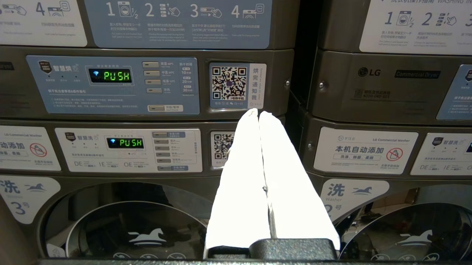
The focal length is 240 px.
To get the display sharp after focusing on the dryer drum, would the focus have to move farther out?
No.

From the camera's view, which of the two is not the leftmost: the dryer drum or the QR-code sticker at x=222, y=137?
The dryer drum.

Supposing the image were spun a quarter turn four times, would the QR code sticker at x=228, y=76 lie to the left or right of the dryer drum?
Left.

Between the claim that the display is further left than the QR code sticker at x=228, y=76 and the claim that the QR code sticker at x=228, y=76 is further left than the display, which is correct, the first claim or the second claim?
The first claim.

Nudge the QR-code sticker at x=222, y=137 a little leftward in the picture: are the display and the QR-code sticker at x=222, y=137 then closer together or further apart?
Closer together.

